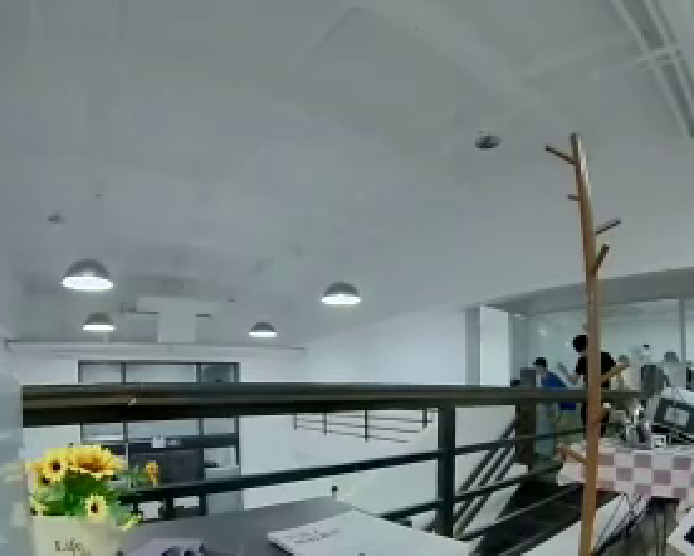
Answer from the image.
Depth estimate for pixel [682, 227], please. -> about 2993 millimeters
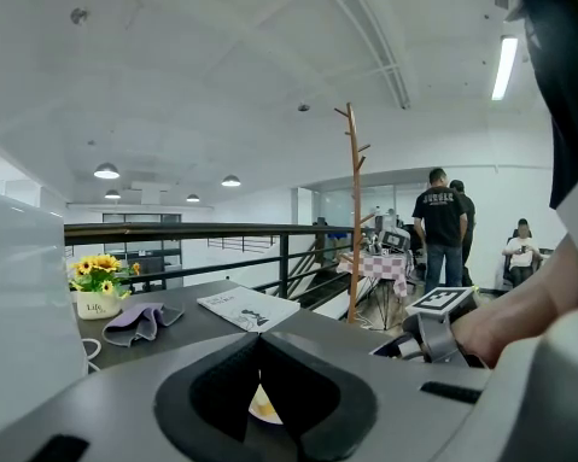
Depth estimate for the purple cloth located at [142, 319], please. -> about 302 millimeters
